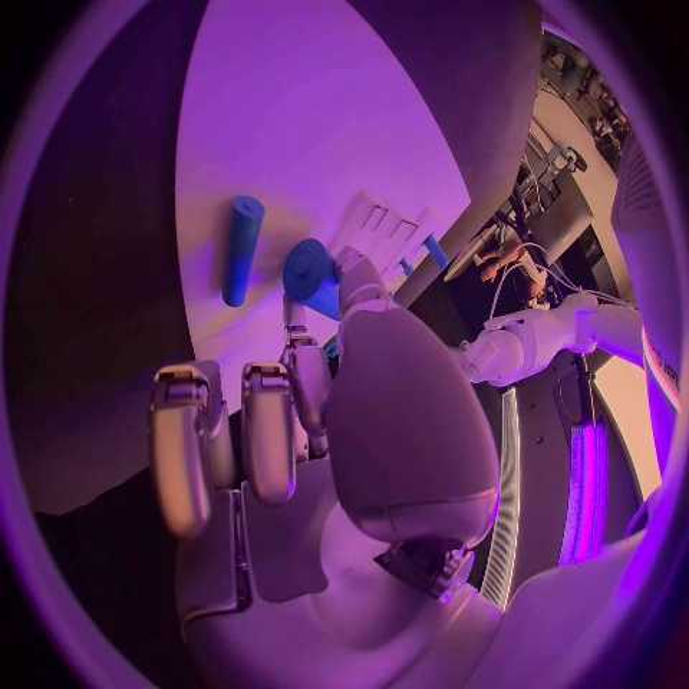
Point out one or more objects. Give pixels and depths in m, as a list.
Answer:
- loose peg [241,249]: 0.076 m

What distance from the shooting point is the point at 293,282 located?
0.386 ft

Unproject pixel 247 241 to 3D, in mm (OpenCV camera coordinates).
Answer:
(-40, -36, 75)

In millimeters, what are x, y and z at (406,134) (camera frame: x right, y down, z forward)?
(44, -111, 94)

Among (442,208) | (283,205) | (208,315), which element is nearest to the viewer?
(283,205)

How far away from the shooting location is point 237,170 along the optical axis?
6.1 cm

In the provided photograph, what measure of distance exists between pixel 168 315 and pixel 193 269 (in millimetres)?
33

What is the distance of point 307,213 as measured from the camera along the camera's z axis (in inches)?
4.15

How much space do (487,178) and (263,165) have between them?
1.217ft

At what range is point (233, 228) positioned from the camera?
70mm

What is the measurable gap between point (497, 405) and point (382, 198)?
10.406 feet

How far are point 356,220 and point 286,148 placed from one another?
0.237 feet

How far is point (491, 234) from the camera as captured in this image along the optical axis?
120.3 centimetres

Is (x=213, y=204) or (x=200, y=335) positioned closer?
(x=213, y=204)

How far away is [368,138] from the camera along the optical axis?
8.5cm

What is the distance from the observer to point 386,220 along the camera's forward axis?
0.443 ft

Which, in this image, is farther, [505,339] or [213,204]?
[505,339]

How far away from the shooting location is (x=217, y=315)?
11.7 cm
